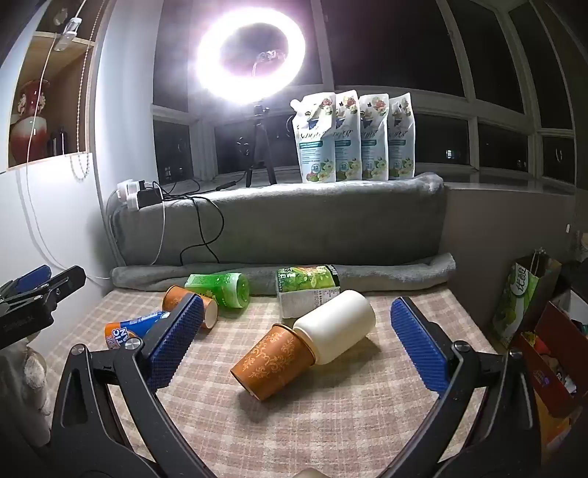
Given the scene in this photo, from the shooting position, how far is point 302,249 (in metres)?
0.443

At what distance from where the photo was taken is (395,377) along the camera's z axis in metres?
0.218

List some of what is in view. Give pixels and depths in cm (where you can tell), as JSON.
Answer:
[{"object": "white cup", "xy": [336, 331], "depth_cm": 24.8}, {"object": "grey blanket", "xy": [279, 224], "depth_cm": 43.1}, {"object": "ring light", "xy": [252, 55]}, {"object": "orange patterned paper cup", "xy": [274, 362], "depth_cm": 21.4}, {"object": "table", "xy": [330, 423], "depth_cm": 17.3}]

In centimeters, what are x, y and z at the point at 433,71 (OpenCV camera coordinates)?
(79.3, -93.0, 86.6)

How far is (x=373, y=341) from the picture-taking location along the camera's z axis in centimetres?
28.8

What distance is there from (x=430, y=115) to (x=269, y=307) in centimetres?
126.5

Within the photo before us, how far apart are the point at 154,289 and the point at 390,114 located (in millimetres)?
707

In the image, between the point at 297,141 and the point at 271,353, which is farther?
the point at 297,141

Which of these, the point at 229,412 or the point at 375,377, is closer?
the point at 229,412

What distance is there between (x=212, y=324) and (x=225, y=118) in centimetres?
107.4

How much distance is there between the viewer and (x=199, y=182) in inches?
43.33

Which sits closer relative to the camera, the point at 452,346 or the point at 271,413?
the point at 452,346

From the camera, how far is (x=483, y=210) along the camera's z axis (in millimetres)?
379

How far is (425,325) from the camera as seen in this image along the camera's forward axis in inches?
2.95

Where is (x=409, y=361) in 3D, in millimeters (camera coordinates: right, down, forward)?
(151, 169, 236)

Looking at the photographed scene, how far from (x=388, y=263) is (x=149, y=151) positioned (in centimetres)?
85.7

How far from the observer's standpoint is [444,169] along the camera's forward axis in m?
1.039

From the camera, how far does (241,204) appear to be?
1.405ft
